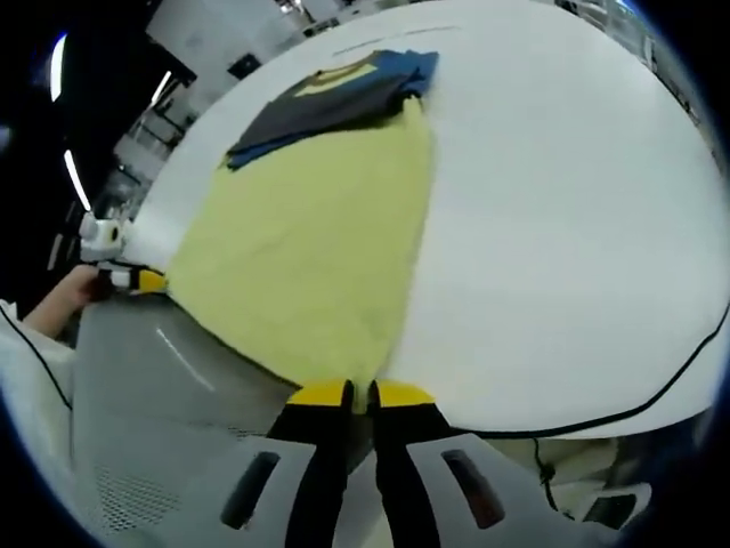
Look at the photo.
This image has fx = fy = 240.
Which would the camera see as farther away: pixel 545,329 or pixel 252,270?
Answer:
Pixel 252,270.
Checking: how far is pixel 201,218 from my camera right now? I need it in centimeters.
Answer:
30.0 cm.
Pixel 211,107 is how far from the camera? I need it in centimeters.
Answer:
110.3 cm.
Is pixel 419,138 farther from the camera than pixel 534,275, or is it the other way around?
Answer:
Pixel 419,138.
camera to pixel 406,328 distance pls
I need it in centimeters.
Answer:
12.1 cm.
Measure how far pixel 406,328 and pixel 419,138 are from each other. I need it in centimeters.
Answer:
13.4 cm.
How far apart are pixel 534,275 and pixel 201,218 in real space, point to point? I need it in centimeters.
Answer:
39.3 cm.
